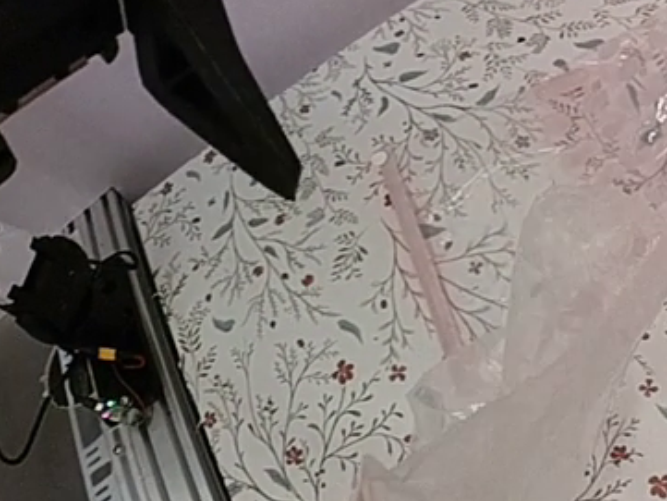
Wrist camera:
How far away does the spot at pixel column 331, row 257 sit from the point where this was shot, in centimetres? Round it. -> 56
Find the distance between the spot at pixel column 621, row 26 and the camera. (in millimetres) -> 548
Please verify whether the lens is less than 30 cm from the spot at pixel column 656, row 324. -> no
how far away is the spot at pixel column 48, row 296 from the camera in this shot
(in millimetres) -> 507
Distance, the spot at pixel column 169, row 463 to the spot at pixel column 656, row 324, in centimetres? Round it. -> 41
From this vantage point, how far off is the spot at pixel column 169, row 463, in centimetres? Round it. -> 52
